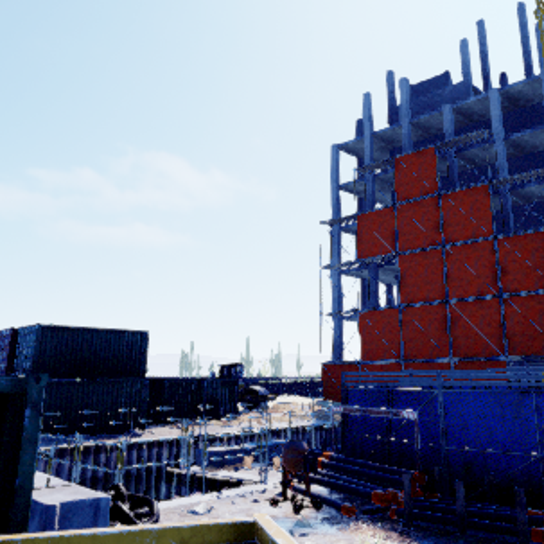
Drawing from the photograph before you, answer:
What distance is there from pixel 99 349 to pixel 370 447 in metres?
20.3

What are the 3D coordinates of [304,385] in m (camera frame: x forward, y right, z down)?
(53.15, 3.19, 9.87)

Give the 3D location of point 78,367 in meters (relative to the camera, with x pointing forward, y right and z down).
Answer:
(30.50, -9.61, 4.58)

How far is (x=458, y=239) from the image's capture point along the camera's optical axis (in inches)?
1580

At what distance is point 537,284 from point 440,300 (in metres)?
7.02

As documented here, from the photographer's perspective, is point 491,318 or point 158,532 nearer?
point 158,532

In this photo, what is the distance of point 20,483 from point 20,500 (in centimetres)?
11

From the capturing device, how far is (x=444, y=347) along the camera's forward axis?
132ft

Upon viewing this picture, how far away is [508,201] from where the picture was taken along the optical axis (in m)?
39.9

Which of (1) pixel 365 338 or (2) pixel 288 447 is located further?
(1) pixel 365 338

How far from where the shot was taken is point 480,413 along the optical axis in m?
11.6

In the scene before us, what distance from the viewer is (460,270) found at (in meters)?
39.8

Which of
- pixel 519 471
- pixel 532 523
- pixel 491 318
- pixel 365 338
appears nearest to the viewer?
pixel 532 523

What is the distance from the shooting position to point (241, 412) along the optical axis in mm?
41378

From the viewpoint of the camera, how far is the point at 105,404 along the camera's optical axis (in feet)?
97.6

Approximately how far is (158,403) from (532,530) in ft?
90.3

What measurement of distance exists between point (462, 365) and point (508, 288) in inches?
243

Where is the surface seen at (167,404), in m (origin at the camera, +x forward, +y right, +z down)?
(34.51, -5.77, 7.37)

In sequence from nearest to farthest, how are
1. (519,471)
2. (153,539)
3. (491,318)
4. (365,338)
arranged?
(153,539) → (519,471) → (491,318) → (365,338)

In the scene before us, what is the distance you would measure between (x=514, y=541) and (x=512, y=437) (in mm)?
2280

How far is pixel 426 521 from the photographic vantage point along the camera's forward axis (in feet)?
34.3

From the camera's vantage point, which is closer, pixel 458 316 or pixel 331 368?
pixel 458 316

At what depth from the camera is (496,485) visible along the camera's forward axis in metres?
11.3
